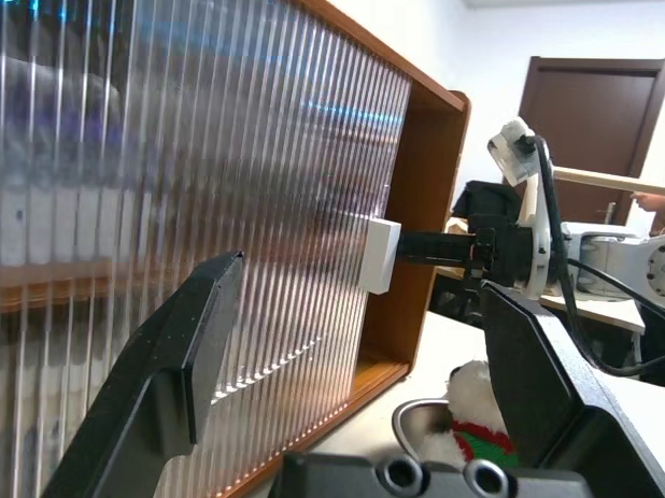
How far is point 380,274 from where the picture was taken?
1.097 ft

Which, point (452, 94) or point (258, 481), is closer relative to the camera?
point (258, 481)

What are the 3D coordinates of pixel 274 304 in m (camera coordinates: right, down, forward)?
(-0.035, 0.035, 0.264)

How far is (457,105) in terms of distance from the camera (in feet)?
1.397

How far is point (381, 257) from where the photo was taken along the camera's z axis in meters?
0.331

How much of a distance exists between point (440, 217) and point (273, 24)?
0.306 meters

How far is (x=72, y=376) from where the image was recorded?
0.170 m

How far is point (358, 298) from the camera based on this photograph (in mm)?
347

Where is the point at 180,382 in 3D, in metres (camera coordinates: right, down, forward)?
(-0.025, 0.022, 0.069)

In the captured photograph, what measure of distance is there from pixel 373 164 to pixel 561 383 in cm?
25.7

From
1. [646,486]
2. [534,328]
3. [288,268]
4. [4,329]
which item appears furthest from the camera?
[288,268]

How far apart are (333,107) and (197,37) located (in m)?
0.102

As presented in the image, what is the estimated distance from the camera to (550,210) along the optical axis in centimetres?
29.8

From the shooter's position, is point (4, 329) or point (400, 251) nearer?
point (4, 329)

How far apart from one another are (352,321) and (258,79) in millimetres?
207

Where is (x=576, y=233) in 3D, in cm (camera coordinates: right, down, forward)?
(18.1, -1.1, 31.2)

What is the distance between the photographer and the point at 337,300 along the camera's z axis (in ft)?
1.053

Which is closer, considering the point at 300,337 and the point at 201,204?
the point at 201,204

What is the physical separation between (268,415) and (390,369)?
0.760 feet

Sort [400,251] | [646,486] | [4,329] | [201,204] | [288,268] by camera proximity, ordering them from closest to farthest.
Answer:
[646,486]
[4,329]
[201,204]
[288,268]
[400,251]

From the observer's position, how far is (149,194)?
0.179m

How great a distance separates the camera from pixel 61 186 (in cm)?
15.1

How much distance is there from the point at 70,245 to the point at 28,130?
1.68 inches
